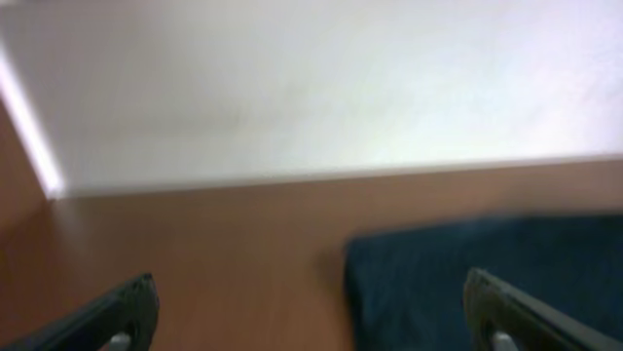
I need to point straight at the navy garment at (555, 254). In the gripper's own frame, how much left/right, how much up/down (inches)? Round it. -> Right by 12 inches, down by 7 inches.
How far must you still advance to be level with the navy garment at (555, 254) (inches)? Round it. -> Approximately 9 inches.
